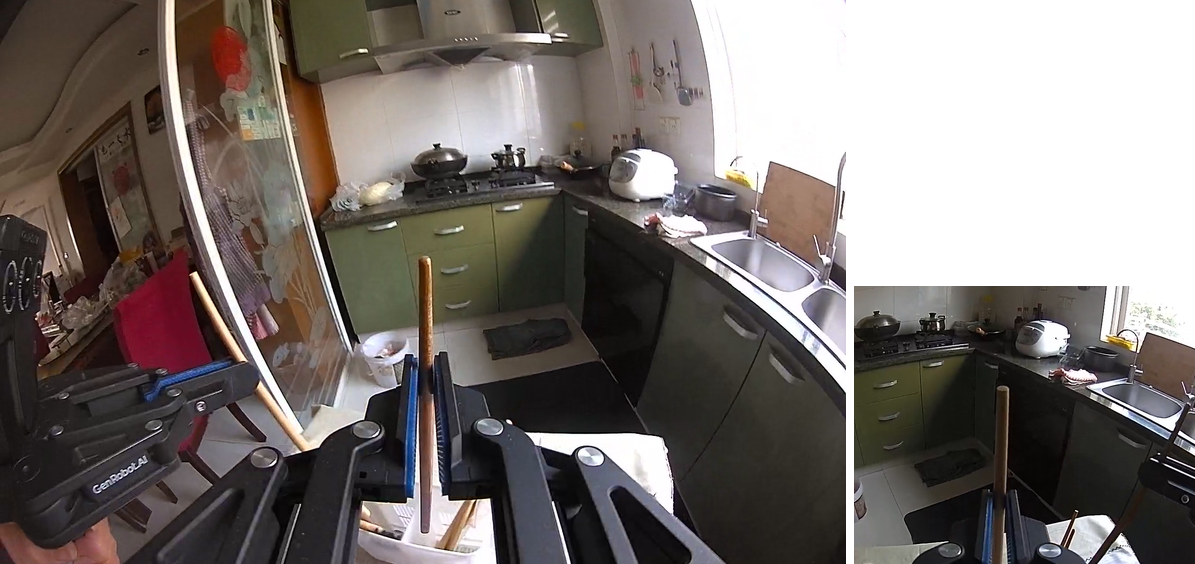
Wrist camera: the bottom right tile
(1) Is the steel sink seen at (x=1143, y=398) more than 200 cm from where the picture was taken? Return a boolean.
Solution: false
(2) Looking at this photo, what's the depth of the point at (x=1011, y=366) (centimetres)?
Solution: about 144.1 cm
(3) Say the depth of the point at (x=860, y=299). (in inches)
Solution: about 59.1 in
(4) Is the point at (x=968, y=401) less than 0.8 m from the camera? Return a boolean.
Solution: false
